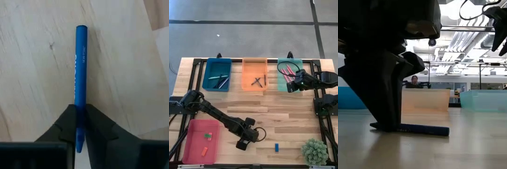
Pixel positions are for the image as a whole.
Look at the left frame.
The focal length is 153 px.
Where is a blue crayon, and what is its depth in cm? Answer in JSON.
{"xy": [80, 80], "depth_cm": 9.2}
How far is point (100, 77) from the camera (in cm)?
9.9
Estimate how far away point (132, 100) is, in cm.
9.9
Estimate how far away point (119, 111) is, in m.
0.100
